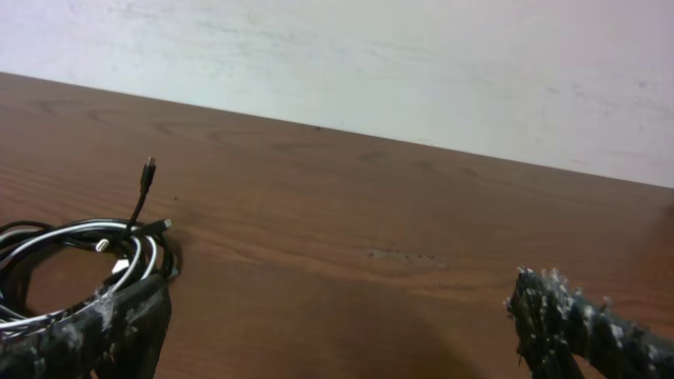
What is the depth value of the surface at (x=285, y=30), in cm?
Close to 54.5 centimeters.

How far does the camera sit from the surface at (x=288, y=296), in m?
Somewhere near 0.299 meters.

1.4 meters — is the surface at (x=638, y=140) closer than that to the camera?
yes

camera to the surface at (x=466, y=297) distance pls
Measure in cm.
Its depth is about 32.3 centimeters.

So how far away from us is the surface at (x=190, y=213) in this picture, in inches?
Approximately 14.8 inches.

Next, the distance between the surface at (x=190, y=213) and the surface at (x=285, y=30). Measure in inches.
Looks like 13.3 inches.

